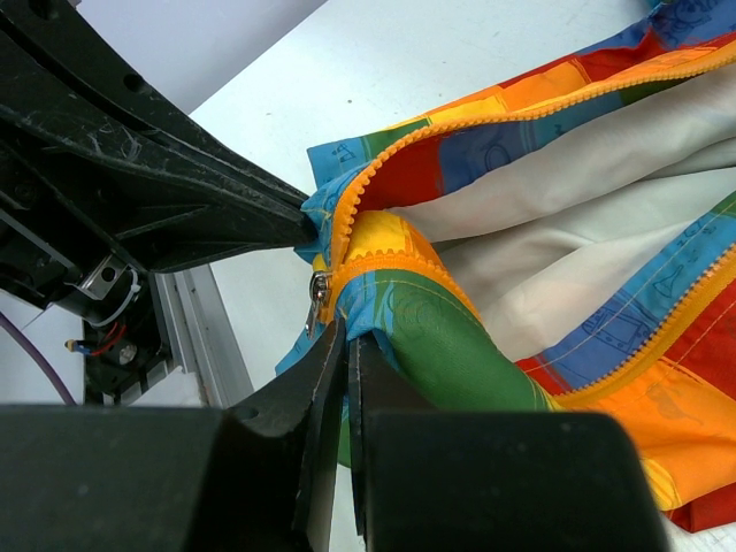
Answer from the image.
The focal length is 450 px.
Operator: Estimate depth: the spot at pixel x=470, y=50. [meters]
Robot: Roughly 0.416 meters from the viewpoint.
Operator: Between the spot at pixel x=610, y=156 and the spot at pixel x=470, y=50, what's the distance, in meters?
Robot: Somewhere around 0.250 meters.
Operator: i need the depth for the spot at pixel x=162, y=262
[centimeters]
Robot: Its depth is about 19.4 centimeters.
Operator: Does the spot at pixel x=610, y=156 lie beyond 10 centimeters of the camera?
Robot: yes
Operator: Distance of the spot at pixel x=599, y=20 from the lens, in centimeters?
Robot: Roughly 35.9 centimeters from the viewpoint.
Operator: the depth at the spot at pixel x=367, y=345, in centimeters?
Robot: The depth is 12.0 centimeters.
